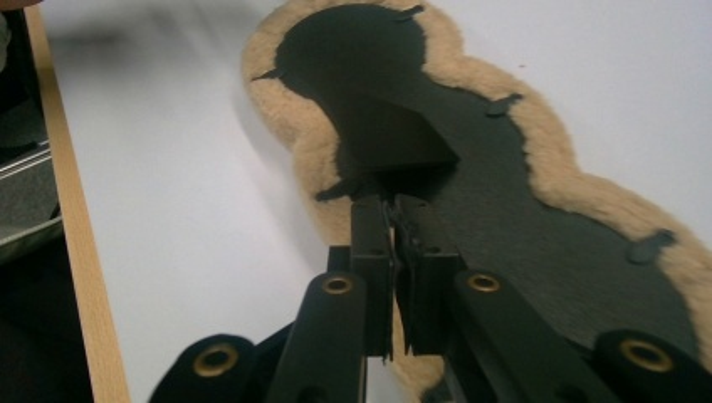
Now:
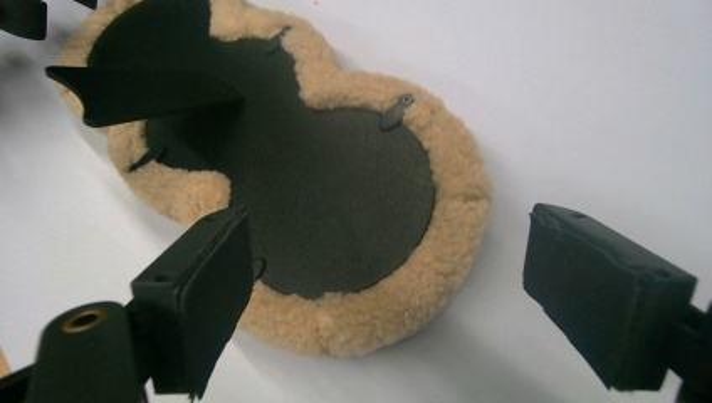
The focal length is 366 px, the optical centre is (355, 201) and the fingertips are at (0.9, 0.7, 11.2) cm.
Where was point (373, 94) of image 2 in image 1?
[627, 217]
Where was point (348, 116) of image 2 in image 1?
[584, 226]
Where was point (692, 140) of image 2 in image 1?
out of view
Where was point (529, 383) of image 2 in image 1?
out of view
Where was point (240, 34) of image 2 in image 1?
[461, 83]
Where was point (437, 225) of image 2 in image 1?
out of view
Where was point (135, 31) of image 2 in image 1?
[333, 35]
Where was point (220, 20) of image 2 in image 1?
[439, 60]
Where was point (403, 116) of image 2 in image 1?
[660, 255]
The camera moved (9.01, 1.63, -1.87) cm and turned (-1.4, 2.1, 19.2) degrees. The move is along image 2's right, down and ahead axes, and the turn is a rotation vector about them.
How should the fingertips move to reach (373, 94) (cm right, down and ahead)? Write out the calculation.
Same point in image 1: (627, 217)
Lens distortion: small
With the camera's turn undone = (627, 217) rotated by (1.4, -2.1, -19.2) degrees = (596, 122)
Parallax in x = 596 - 373 = 223 px
Pixels from centre = 596 - 355 = 241 px
Depth = (focal length · move right - pixels from centre · move ahead) / parallax = (366 · 9.01 - 241 · (-1.87)) / 223 = (3297.66 - (-450.67)) / 223 = 3748.33 / 223 = 16.8 cm
Right of the camera = (x - centre x) · depth / focal length = (373 - 355) · 16.8 / 366 = 0.8 cm
Down from the camera = (y - centre y) · depth / focal length = (94 - 201) · 16.8 / 366 = -4.9 cm
Offset = (right, down, depth) - fingertips = (0.8, -4.9, 16.8) - (0.9, 0.7, 11.2) = (-0.1, -5.6, 5.6) cm
Between the fingers? no
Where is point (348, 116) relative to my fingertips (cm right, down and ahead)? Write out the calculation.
Same point in image 1: (584, 226)
Lens distortion: small
With the camera's turn undone = (584, 226) rotated by (1.4, -2.1, -19.2) degrees = (560, 144)
Parallax in x = 560 - 348 = 212 px
Pixels from centre = 560 - 355 = 205 px
Depth = (focal length · move right - pixels from centre · move ahead) / parallax = (366 · 9.01 - 205 · (-1.87)) / 212 = (3297.66 - (-383.35)) / 212 = 3681.01 / 212 = 17.4 cm
Right of the camera = (x - centre x) · depth / focal length = (348 - 355) · 17.4 / 366 = -0.3 cm
Down from the camera = (y - centre y) · depth / focal length = (116 - 201) · 17.4 / 366 = -4.0 cm
Offset = (right, down, depth) - fingertips = (-0.3, -4.0, 17.4) - (0.9, 0.7, 11.2) = (-1.2, -4.7, 6.2) cm
Between the fingers? no
